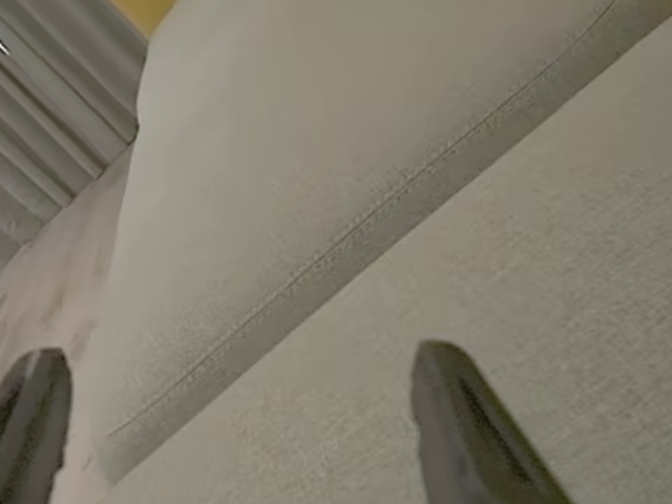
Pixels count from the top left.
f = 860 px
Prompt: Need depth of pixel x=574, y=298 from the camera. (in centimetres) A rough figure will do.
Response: 31

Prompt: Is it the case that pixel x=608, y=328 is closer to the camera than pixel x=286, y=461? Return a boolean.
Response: true

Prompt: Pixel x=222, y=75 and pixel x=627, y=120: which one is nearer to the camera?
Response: pixel x=627, y=120

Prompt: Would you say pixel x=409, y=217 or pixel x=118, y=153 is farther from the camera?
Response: pixel x=118, y=153

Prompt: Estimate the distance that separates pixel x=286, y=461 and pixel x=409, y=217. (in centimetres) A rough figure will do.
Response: 29

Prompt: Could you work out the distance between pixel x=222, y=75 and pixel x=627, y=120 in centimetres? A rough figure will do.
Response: 82

